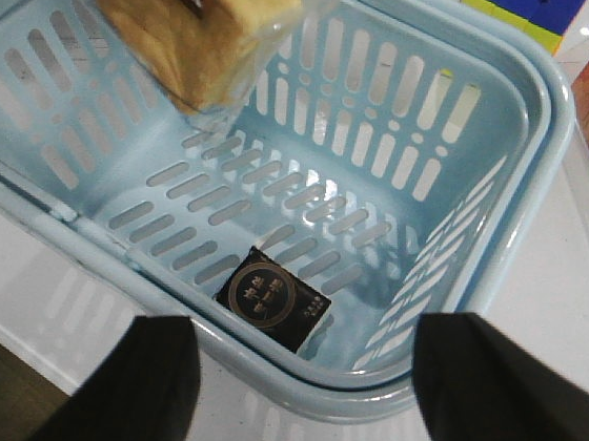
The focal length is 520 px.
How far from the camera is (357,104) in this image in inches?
14.78

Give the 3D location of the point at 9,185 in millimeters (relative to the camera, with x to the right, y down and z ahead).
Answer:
(-130, -16, 239)

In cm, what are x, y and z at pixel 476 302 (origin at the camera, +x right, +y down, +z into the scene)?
(7.6, 3.4, 21.7)

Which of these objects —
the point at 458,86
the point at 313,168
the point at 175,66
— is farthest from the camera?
the point at 313,168

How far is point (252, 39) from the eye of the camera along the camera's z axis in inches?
8.51

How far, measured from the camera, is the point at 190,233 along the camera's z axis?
0.423m

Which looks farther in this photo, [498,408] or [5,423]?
[5,423]

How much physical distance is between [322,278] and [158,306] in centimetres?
20.9

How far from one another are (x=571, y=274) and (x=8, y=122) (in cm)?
42.9

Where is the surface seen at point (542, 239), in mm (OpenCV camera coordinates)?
(207, 16, 437)

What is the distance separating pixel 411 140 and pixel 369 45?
77mm

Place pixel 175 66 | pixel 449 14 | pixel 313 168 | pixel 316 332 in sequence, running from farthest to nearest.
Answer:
pixel 313 168 > pixel 316 332 > pixel 449 14 > pixel 175 66

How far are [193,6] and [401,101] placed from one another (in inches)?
6.82

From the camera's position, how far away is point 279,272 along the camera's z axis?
381 millimetres

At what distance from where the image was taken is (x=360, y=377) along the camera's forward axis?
0.666 feet

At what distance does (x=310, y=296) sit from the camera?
374 millimetres

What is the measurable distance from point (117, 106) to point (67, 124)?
48 mm

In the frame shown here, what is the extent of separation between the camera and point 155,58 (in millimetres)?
246

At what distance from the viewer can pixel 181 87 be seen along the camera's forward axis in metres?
0.247

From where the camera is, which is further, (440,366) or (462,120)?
(462,120)

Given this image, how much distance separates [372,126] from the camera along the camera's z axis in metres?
0.383

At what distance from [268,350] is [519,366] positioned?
130 mm

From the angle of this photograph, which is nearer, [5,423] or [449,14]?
[449,14]
